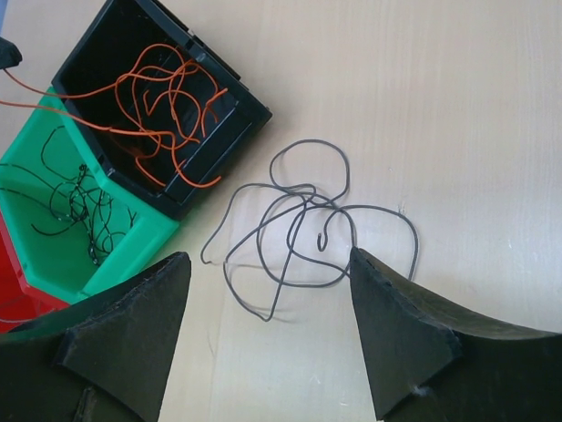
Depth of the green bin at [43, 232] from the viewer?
Approx. 0.340 m
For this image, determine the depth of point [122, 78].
Approx. 0.348 m
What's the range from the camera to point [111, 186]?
Approx. 0.273 m
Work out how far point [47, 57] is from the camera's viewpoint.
Approx. 0.487 m
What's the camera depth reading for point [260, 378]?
Approx. 0.276 m
